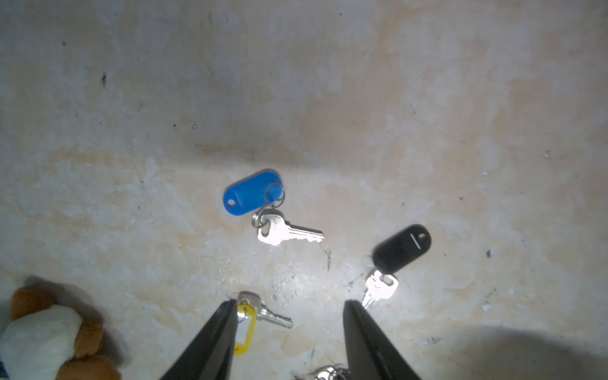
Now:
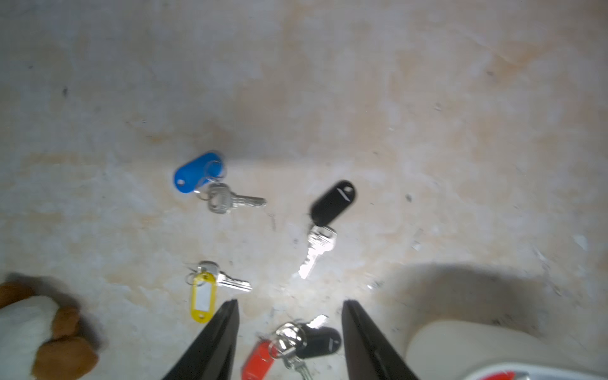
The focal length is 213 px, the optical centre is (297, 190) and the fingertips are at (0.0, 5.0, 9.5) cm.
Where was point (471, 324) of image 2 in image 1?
out of view
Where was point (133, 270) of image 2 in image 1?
[165, 291]
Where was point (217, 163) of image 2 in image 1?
[277, 186]
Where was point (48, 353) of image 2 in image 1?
[70, 373]
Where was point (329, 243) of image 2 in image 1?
[388, 291]
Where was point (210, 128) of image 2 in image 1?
[271, 144]
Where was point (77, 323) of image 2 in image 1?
[101, 340]
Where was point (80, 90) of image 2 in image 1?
[121, 79]
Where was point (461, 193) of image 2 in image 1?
[550, 257]
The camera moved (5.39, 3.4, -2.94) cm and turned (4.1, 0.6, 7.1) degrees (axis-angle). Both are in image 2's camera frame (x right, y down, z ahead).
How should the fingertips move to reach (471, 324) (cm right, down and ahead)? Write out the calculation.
In image 1: out of view, so can't triangulate
Estimated depth ≈ 20.5 cm
Right of the camera ≈ 16.9 cm
Down from the camera ≈ 12.1 cm
Offset = (right, down, depth) − fingertips = (16.9, 12.1, 20.5) − (0.0, 5.0, 9.5) = (16.9, 7.1, 11.0) cm
Would closing now pinch that exact spot? no
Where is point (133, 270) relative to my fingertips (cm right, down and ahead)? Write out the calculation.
In image 1: (165, 291)
Lens distortion: small
Corrected for the turn = (165, 291) rotated by (-4.1, -0.6, -7.1) degrees = (172, 328)
Disparity in y = 328 − 270 = 58 px
Pixels from centre = 328 − 190 = 138 px
Depth = (focal length × move down − pixels from centre × move ahead) / disparity = (213 × 3.4 − 138 × (-2.94)) / 58 = (724.2 − (-405.72)) / 58 = 1129.92 / 58 = 19.5 cm
Right of the camera ≈ -15.0 cm
Down from the camera ≈ 6.9 cm
Offset = (right, down, depth) − fingertips = (-15.0, 6.9, 19.5) − (0.0, 5.0, 9.5) = (-15.0, 1.9, 10.0) cm
Would closing now pinch that exact spot? no
